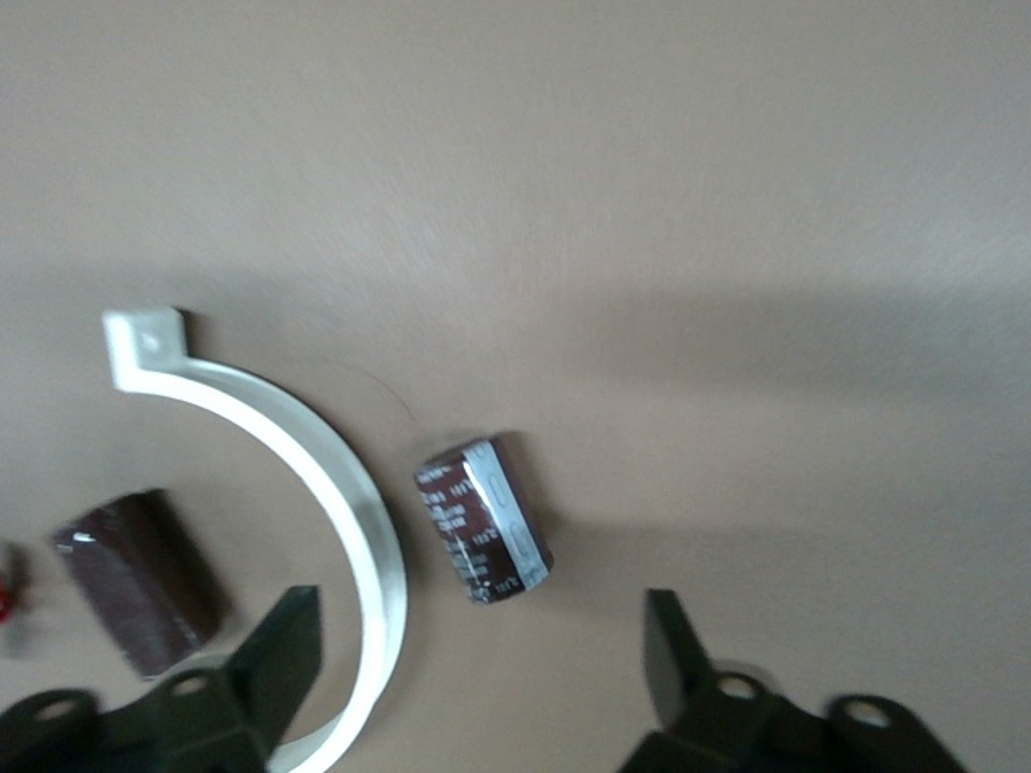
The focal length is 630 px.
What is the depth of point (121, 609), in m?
0.212
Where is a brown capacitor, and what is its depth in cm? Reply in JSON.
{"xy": [471, 491], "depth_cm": 17.9}
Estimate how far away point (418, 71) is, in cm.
19.2
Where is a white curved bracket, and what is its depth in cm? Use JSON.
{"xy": [152, 363], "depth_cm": 20.3}
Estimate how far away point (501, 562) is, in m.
0.182
